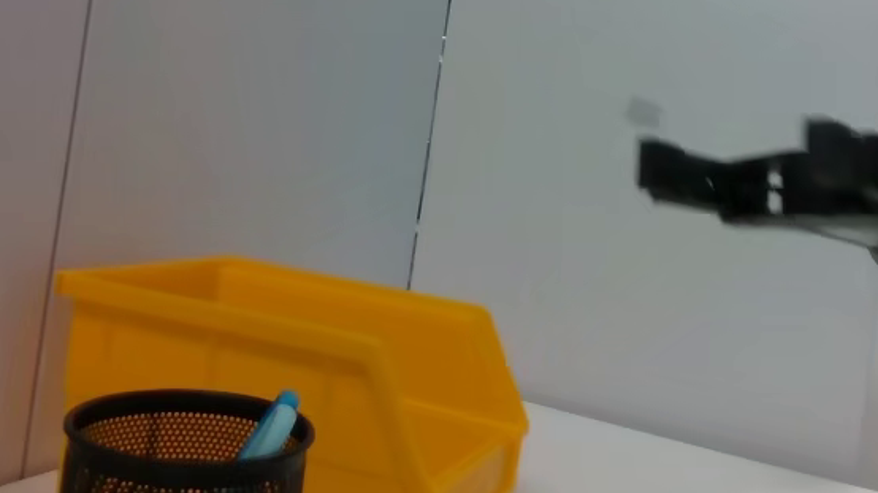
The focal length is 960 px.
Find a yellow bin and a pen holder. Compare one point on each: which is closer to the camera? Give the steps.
Yellow bin: at (167, 327), depth ≈ 47.2 cm
Pen holder: at (132, 455), depth ≈ 29.8 cm
Compare the depths: 29.8 < 47.2
Closer: pen holder
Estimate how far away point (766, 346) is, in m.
0.802
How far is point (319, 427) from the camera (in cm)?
44.4
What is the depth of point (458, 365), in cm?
55.7
